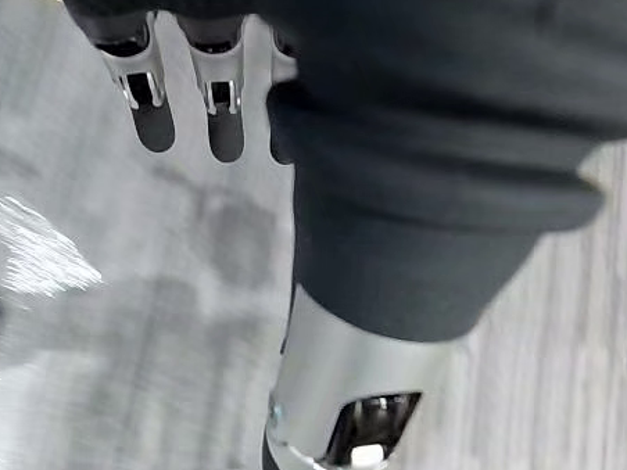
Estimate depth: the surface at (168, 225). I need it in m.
0.603 m.
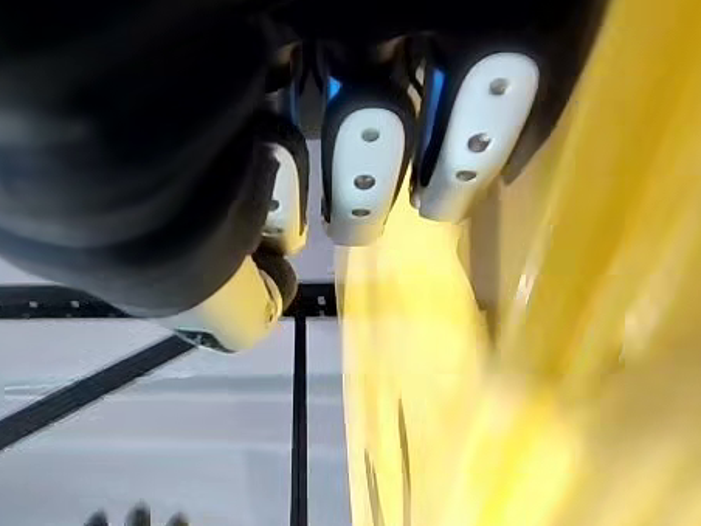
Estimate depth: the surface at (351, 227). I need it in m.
0.111 m.
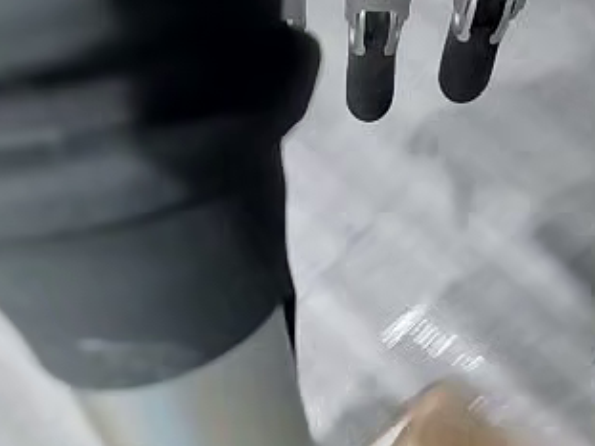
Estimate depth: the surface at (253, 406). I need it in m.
0.084 m.
